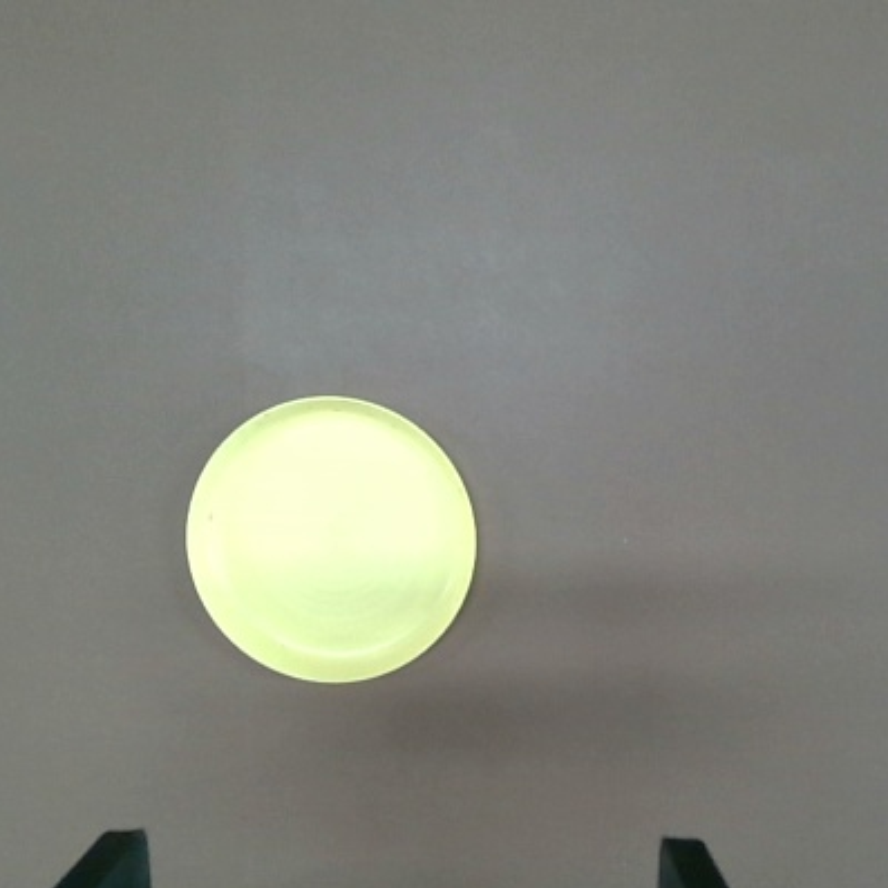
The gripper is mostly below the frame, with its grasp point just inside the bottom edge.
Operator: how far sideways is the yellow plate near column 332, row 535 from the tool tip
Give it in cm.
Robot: 7.5 to the left
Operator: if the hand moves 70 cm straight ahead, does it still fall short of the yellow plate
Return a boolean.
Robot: False
